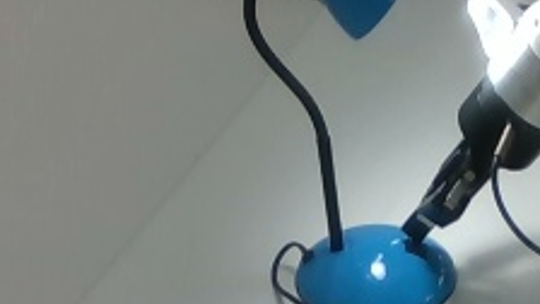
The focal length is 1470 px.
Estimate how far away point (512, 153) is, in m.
1.14
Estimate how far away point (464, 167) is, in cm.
115.9
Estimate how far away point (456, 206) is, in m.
1.16
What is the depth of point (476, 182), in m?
1.16
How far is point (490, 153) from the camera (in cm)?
114.5
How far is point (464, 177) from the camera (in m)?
1.17
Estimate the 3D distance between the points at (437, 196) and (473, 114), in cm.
7.0
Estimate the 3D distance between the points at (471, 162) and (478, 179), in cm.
1.5
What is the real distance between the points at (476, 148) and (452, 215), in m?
0.06
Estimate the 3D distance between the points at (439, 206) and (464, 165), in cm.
3.7
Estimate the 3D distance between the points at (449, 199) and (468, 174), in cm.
2.5
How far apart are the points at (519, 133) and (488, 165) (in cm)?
4.0
